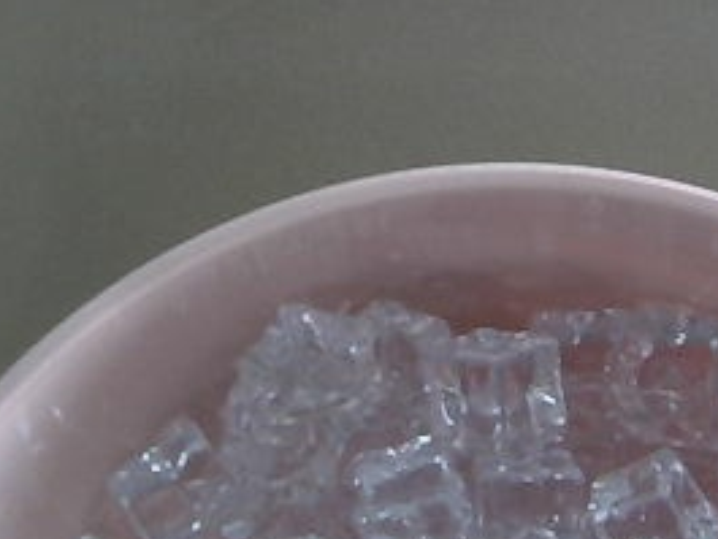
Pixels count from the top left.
I'd like to know how much farther point [104, 28] is than point [66, 350] from where the camera is. Reply in plain English.
Something like 10.1 centimeters.
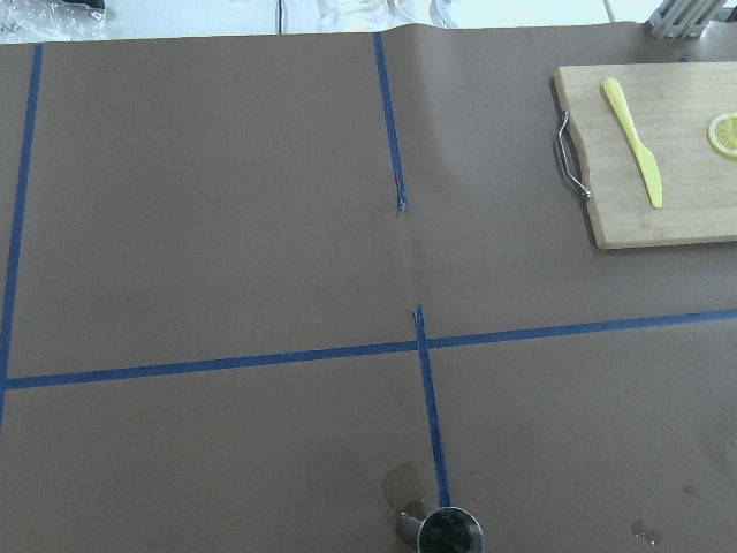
I'd like to know how much farther point [400, 137] is than point [390, 432] from where the camera is. Reply in plain English.
Something like 10.9 centimeters.
